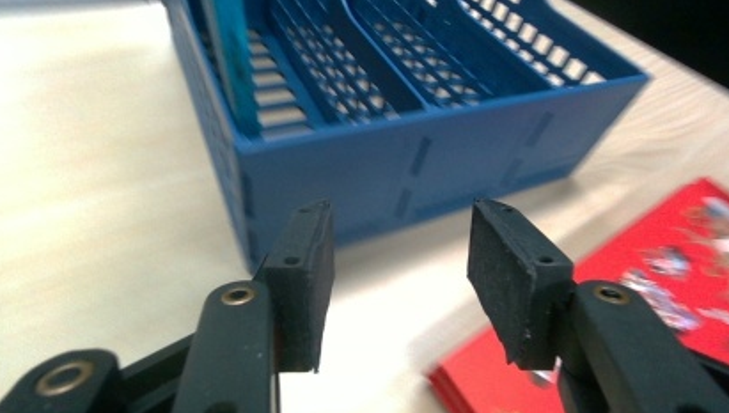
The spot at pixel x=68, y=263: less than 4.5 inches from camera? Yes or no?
no
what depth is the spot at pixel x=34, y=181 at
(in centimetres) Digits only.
21.6
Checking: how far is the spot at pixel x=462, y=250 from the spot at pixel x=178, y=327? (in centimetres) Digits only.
16.1
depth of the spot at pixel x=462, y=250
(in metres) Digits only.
0.237
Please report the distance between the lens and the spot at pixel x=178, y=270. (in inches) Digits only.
7.8
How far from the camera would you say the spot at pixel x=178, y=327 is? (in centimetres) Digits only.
18.2
